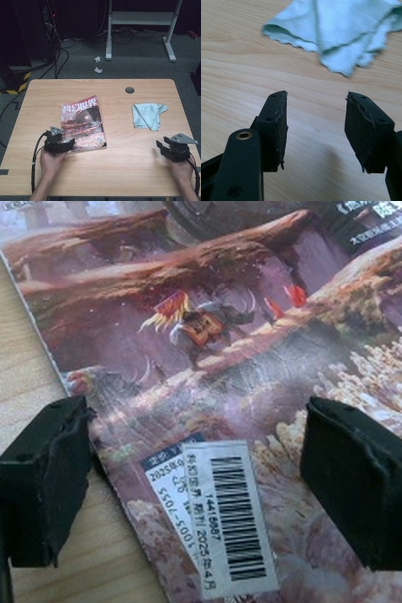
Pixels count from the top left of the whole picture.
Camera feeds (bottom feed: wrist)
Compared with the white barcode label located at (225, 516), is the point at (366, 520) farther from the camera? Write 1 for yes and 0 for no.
0
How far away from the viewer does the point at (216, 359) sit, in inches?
4.9 inches
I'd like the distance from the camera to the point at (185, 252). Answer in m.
0.147 meters
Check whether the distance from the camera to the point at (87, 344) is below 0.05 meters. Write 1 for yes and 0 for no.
0
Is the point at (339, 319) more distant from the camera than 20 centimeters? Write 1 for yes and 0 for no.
0
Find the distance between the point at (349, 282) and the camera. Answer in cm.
15.6 centimeters
